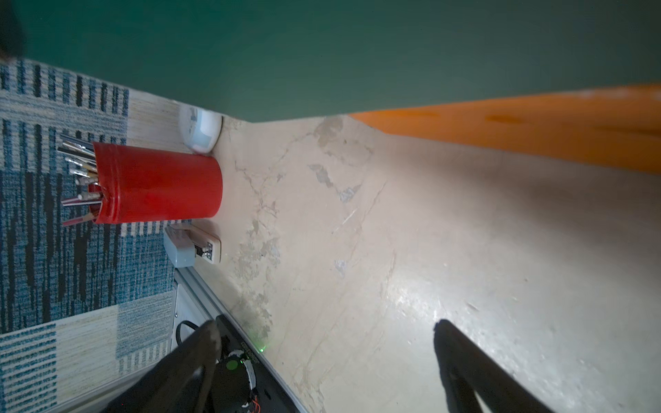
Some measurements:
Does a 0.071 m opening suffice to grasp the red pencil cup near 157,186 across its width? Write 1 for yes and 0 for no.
0

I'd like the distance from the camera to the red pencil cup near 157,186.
33.2 cm

